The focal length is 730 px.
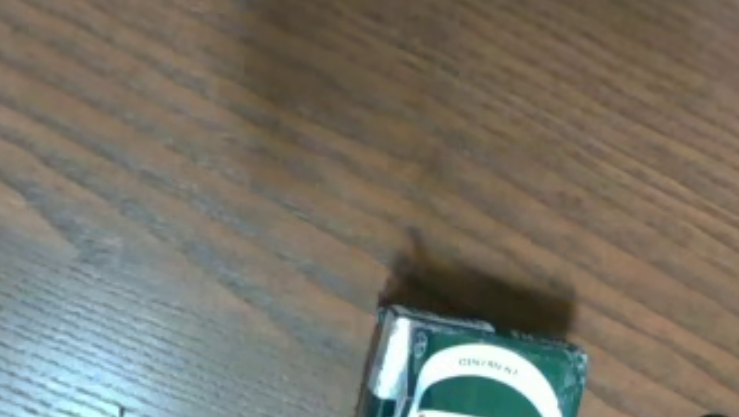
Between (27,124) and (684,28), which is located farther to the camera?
(684,28)

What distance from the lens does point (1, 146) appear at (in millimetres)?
222

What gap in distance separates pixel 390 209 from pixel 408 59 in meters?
0.049

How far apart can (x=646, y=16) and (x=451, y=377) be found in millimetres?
138

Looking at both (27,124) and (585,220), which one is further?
(585,220)

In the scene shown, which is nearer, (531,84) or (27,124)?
(27,124)

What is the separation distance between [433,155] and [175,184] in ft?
0.277

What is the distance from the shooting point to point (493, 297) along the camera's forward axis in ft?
0.814

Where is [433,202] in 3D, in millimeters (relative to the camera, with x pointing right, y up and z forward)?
(21, 2, 243)

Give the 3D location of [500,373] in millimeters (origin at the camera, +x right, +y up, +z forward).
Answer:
(39, -49, 222)

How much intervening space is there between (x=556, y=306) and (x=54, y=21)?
0.189m

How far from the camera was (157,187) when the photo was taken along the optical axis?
0.754ft

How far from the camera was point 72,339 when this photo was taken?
0.228m

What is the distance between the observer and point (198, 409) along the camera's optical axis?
236 mm

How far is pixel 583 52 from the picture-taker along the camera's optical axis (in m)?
0.248

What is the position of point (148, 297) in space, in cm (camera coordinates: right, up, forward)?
(-7.2, -2.9, 23.1)

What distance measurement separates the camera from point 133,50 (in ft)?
0.743

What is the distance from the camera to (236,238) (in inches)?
9.23

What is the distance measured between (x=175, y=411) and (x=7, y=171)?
94 mm

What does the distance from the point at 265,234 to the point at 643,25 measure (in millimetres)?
145

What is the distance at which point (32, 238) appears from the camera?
22.5 centimetres
